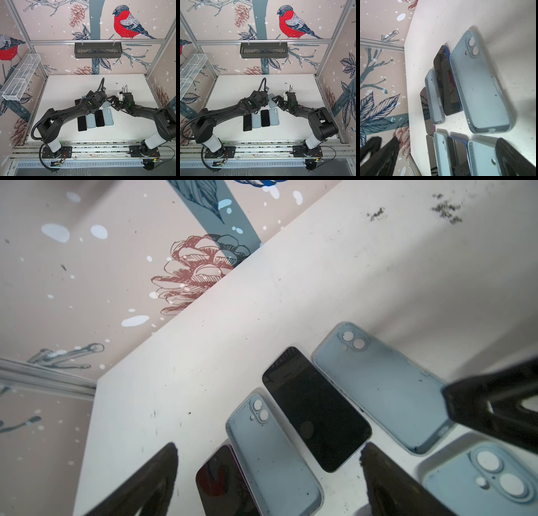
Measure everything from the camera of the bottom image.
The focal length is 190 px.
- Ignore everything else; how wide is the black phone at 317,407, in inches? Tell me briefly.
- The width of the black phone at 317,407 is 2.8 inches.
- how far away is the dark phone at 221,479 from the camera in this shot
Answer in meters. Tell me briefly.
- The depth of the dark phone at 221,479 is 0.259 meters.
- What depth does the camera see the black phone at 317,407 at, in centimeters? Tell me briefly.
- Measured from the camera, the black phone at 317,407 is 24.3 centimeters away.
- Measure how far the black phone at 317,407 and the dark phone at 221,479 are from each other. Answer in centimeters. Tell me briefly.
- distance from the black phone at 317,407 to the dark phone at 221,479 is roughly 16.1 centimeters
